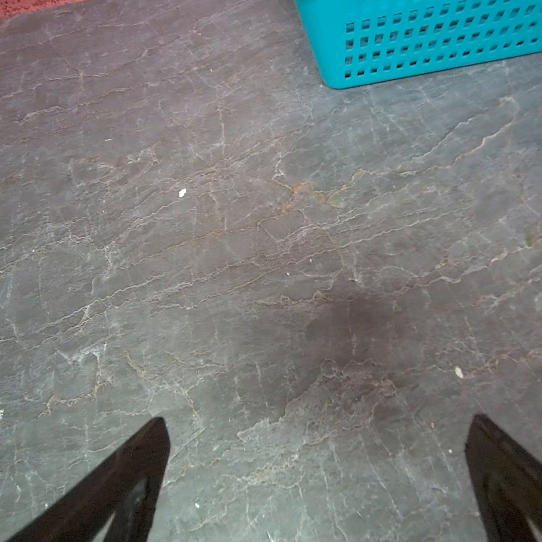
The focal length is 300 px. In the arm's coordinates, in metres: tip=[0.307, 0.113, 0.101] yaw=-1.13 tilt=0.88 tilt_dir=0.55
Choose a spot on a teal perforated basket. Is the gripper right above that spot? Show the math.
Teal perforated basket: pixel (374, 40)
Where the gripper would land: (335, 424)
Error right in the image ≈ 0.036 m
Error up in the image ≈ 0.235 m
Image right, in the arm's axes = (cos(yaw), sin(yaw)) = (cos(-1.13), sin(-1.13)) = (0.427, -0.904)
Image up, in the arm's axes = (-sin(yaw), cos(yaw)) = (0.904, 0.427)
Move = error right × image right + error up × image up = 0.036 × (0.427, -0.904) + 0.235 × (0.904, 0.427) = (0.228, 0.068) m
Target = tip + move = (0.307, 0.113) + (0.228, 0.068) = (0.535, 0.181) m
Length of the move = √(0.228² + 0.068²) = 0.238 m
Lined up (within 0.02 m)? 0.238 ≥ 0.02, so no
